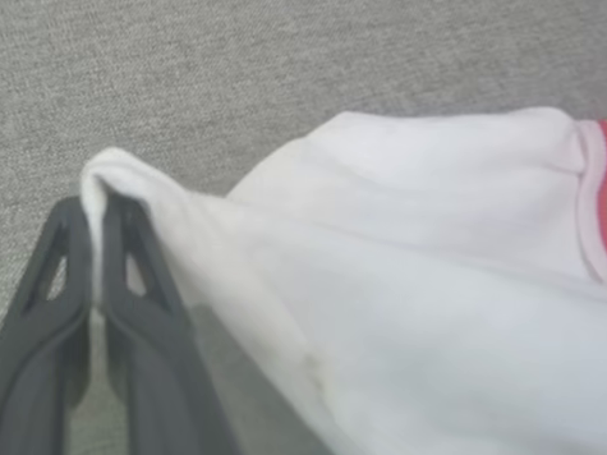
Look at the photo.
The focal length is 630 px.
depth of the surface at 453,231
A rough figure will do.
The depth is 6 inches.
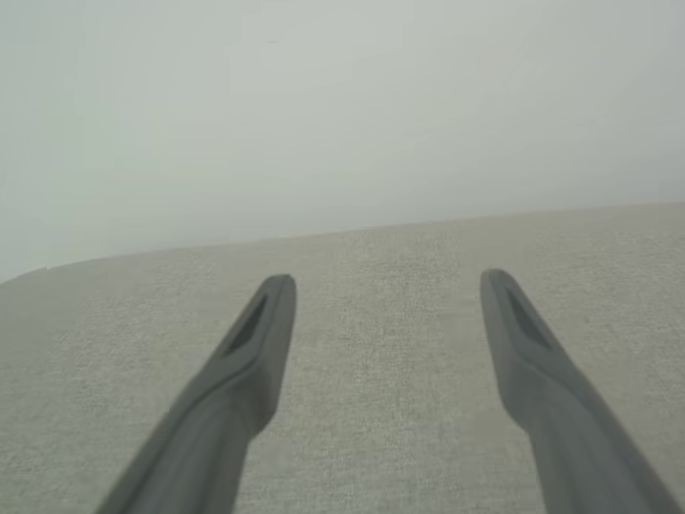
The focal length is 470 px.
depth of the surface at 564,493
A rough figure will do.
The depth is 2 inches.
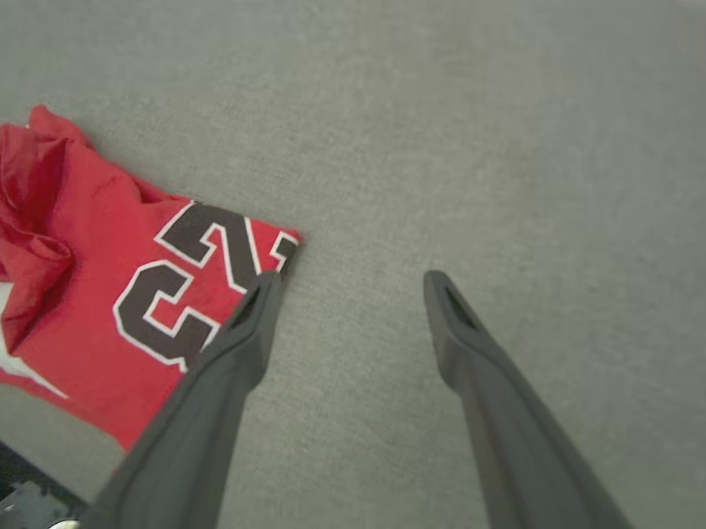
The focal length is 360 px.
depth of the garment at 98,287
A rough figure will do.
The depth is 8 inches.
